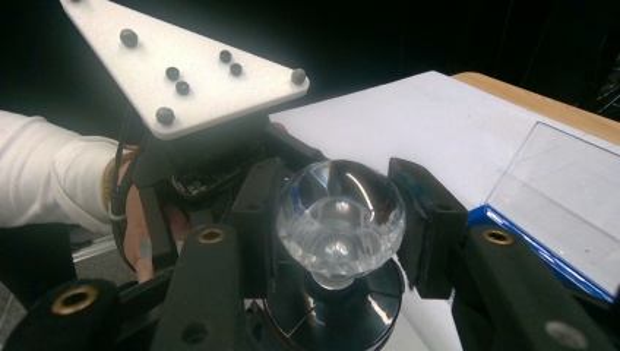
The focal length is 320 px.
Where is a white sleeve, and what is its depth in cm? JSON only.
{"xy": [54, 160], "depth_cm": 22.3}
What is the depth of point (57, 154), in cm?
22.7
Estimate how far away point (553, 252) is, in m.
0.244
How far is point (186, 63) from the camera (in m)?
0.112
